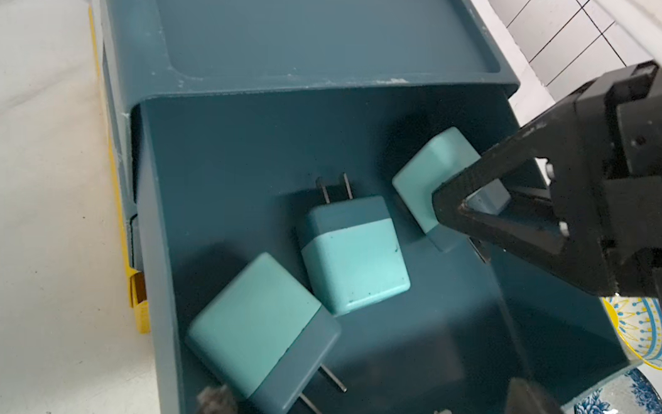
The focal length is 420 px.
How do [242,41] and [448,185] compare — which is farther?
[448,185]

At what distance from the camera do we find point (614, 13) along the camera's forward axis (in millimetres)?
113

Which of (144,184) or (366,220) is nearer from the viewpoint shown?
(144,184)

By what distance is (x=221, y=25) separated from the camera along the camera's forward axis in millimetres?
153

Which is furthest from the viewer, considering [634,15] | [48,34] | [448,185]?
[48,34]

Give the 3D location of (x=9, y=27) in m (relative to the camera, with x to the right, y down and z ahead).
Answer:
(-0.269, -0.143, 0.363)

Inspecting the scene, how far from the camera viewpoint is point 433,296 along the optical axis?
216 millimetres

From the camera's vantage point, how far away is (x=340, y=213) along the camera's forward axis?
0.187 metres

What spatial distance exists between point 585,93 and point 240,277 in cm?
13.8

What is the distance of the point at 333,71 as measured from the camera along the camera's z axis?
0.164 m

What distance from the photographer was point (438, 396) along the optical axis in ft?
0.648

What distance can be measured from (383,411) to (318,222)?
0.080m

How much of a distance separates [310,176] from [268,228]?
33mm

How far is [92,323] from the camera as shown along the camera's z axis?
0.301 meters

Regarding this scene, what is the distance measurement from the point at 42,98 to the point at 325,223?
0.296m

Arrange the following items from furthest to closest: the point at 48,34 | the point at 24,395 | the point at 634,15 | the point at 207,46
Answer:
the point at 48,34 > the point at 24,395 > the point at 207,46 > the point at 634,15

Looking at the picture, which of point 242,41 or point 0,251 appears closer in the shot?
point 242,41

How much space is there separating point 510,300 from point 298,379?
13.0cm

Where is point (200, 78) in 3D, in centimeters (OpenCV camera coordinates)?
(-4.1, -3.9, 13.5)

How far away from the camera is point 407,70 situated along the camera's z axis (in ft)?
0.599

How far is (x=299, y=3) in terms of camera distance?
0.574 feet

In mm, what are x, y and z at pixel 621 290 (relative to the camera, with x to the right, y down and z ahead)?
(102, 27, 144)

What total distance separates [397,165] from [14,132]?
0.958 feet
